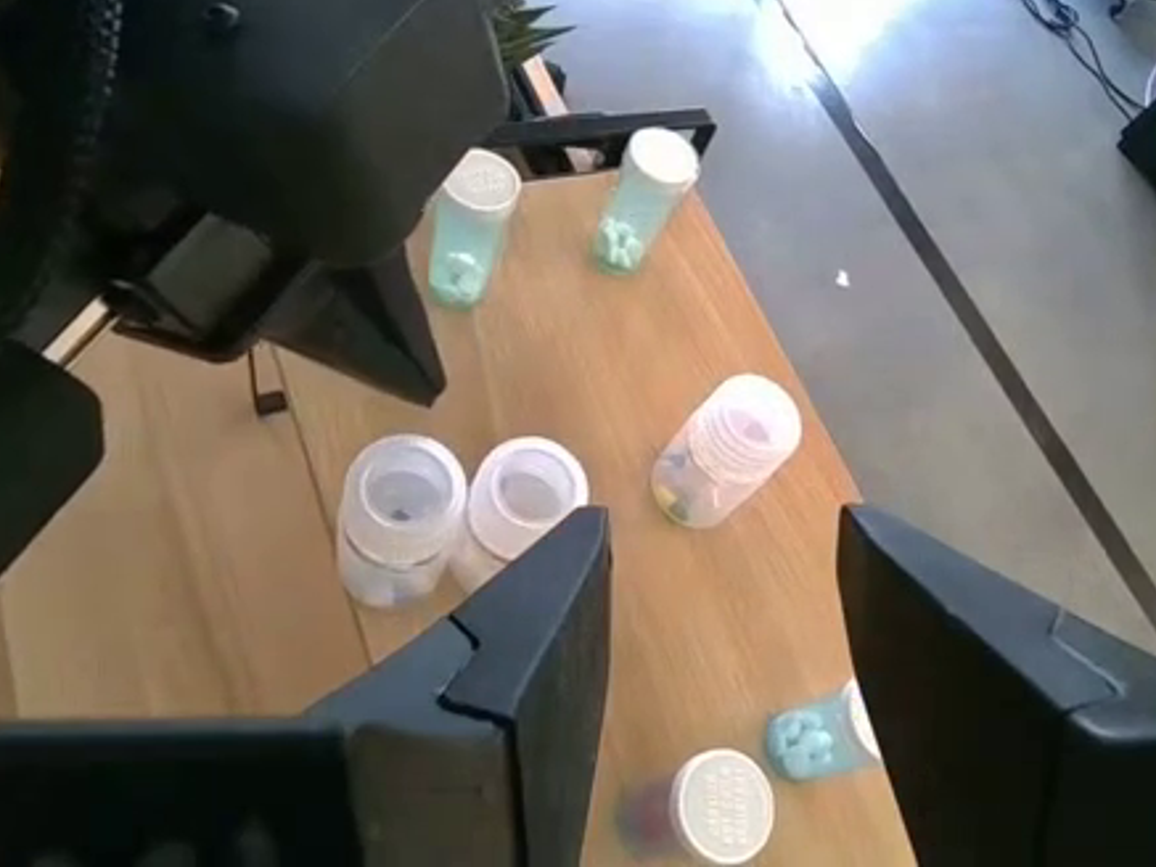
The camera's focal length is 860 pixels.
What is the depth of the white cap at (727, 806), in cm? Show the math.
Actual size ≈ 2.6 cm
Endpoints: (673, 806), (773, 806)
Size in pixels = 773 − 673 = 100 px
Depth = focal length × actual size ÷ size in pixels = 860 × 2.6 ÷ 100 = 22.4 cm
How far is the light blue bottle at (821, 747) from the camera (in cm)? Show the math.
Actual size ≈ 2.4 cm
Endpoints: (807, 704), (831, 775)
Size in pixels = √((831 − 807)² + (775 − 704)²) = 75 px
Depth = focal length × actual size ÷ size in pixels = 860 × 2.4 ÷ 75 = 27.5 cm
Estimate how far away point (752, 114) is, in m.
2.06
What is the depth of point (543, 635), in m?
0.07
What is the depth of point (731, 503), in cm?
30.2
